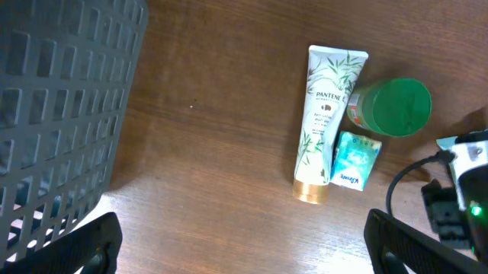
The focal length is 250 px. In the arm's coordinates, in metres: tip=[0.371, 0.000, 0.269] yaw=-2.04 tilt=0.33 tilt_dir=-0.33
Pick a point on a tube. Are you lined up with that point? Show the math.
Tube: at (336, 64)
Where the gripper would land: (252, 135)
Offset right in the picture ≈ 0.109 m
Offset up in the picture ≈ 0.100 m
Picture right, in the arm's axes = (cos(yaw), sin(yaw)) = (cos(-2.04), sin(-2.04)) = (-0.452, -0.892)
Picture up, in the arm's axes = (-sin(yaw), cos(yaw)) = (0.892, -0.452)
Move = offset right × picture right + offset up × picture up = 0.109 × (-0.452, -0.892) + 0.100 × (0.892, -0.452) = (0.040, -0.142) m
Goal = tip + move = (0.371, 0.000) + (0.040, -0.142) = (0.411, -0.142) m
Length of the move = √(0.040² + (-0.142)²) = 0.148 m
Lined up (within 0.02 m)? 0.148 ≥ 0.02, so no
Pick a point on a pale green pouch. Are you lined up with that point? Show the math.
Pale green pouch: at (358, 148)
Where the gripper would land: (252, 135)
Offset right in the picture ≈ 0.145 m
Offset up in the picture ≈ -0.012 m
Picture right, in the arm's axes = (cos(yaw), sin(yaw)) = (cos(-2.04), sin(-2.04)) = (-0.452, -0.892)
Picture up, in the arm's axes = (-sin(yaw), cos(yaw)) = (0.892, -0.452)
Move = offset right × picture right + offset up × picture up = 0.145 × (-0.452, -0.892) + (-0.012) × (0.892, -0.452) = (-0.076, -0.124) m
Goal = tip + move = (0.371, 0.000) + (-0.076, -0.124) = (0.295, -0.124) m
Length of the move = √((-0.076)² + (-0.124)²) = 0.145 m
Lined up (within 0.02 m)? 0.145 ≥ 0.02, so no
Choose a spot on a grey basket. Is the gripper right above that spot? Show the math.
Grey basket: at (72, 39)
Where the gripper would land: (252, 135)
Offset right in the picture ≈ -0.143 m
Offset up in the picture ≈ 0.096 m
Picture right, in the arm's axes = (cos(yaw), sin(yaw)) = (cos(-2.04), sin(-2.04)) = (-0.452, -0.892)
Picture up, in the arm's axes = (-sin(yaw), cos(yaw)) = (0.892, -0.452)
Move = offset right × picture right + offset up × picture up = -0.143 × (-0.452, -0.892) + 0.096 × (0.892, -0.452) = (0.150, 0.084) m
Goal = tip + move = (0.371, 0.000) + (0.150, 0.084) = (0.521, 0.084) m
Length of the move = √(0.150² + 0.084²) = 0.172 m
Lined up (within 0.02 m)? 0.172 ≥ 0.02, so no
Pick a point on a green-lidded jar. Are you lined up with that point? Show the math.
Green-lidded jar: at (390, 105)
Where the gripper would land: (252, 135)
Offset right in the picture ≈ 0.154 m
Offset up in the picture ≈ 0.047 m
Picture right, in the arm's axes = (cos(yaw), sin(yaw)) = (cos(-2.04), sin(-2.04)) = (-0.452, -0.892)
Picture up, in the arm's axes = (-sin(yaw), cos(yaw)) = (0.892, -0.452)
Move = offset right × picture right + offset up × picture up = 0.154 × (-0.452, -0.892) + 0.047 × (0.892, -0.452) = (-0.028, -0.159) m
Goal = tip + move = (0.371, 0.000) + (-0.028, -0.159) = (0.343, -0.159) m
Length of the move = √((-0.028)² + (-0.159)²) = 0.161 m
Lined up (within 0.02 m)? 0.161 ≥ 0.02, so no
